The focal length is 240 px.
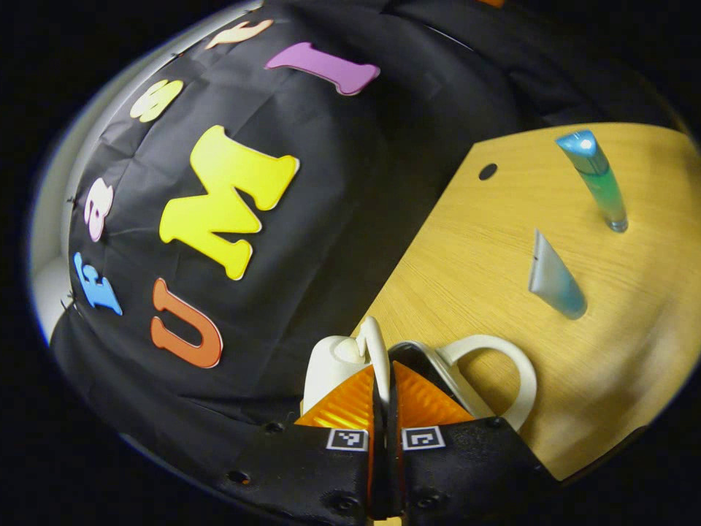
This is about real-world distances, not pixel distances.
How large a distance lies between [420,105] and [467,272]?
480 mm

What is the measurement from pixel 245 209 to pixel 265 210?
48 millimetres

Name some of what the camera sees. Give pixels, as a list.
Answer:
- small white suitcase (331, 364)
- blue-green tube (597, 180)
- frosted blue tube (556, 282)

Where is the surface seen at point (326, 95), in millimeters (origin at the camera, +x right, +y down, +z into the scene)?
(-74, -424, 388)

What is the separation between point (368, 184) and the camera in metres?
0.491

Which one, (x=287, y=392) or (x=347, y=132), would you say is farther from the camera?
(x=287, y=392)

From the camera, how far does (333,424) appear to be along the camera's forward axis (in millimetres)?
72

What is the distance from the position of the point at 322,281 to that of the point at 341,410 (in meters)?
0.470

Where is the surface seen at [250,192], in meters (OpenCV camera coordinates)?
(-0.225, -0.172, 0.453)

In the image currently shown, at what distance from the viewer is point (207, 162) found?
0.418 meters

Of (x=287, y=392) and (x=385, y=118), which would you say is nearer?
(x=385, y=118)

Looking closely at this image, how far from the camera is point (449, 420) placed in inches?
2.69

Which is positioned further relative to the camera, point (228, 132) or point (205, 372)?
point (205, 372)

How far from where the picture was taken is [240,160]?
0.427m

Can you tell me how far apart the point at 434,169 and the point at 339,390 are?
0.560 m

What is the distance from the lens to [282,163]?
1.448 ft

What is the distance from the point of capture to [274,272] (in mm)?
524

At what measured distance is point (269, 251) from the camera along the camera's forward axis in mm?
506
